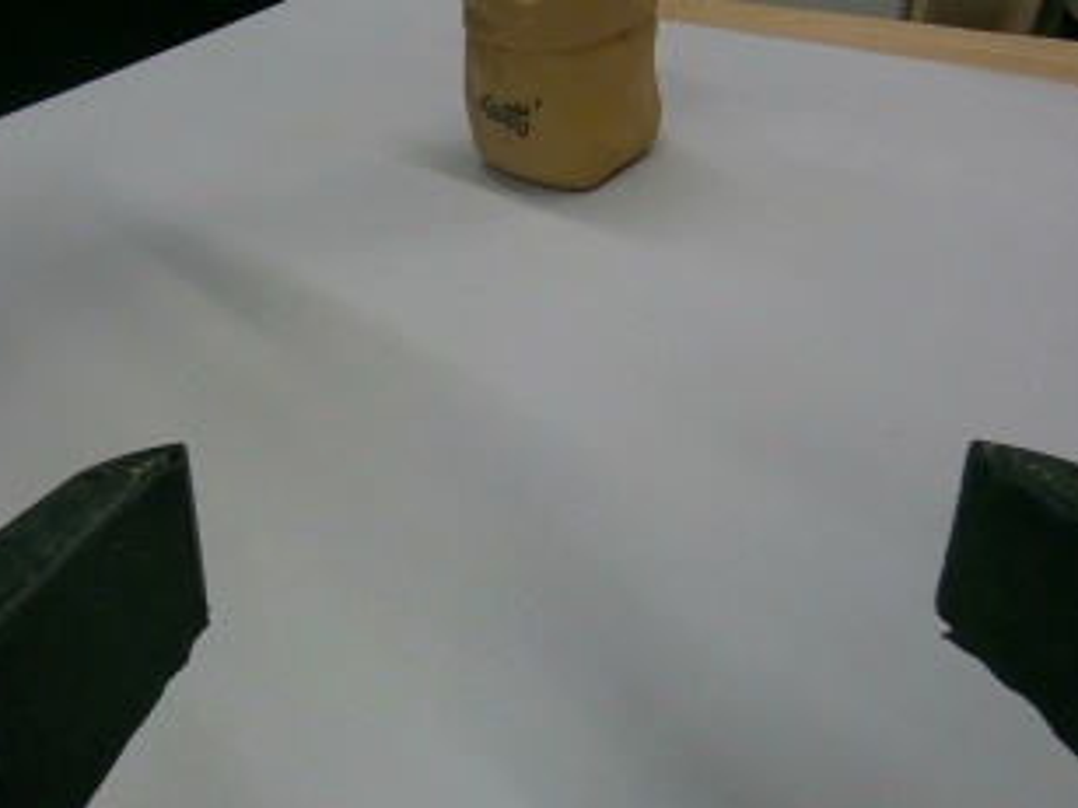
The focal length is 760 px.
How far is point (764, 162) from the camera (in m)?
0.310
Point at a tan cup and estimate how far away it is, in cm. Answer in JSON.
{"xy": [561, 92], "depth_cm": 28.9}
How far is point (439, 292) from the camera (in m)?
0.282
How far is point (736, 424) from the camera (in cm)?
21.0
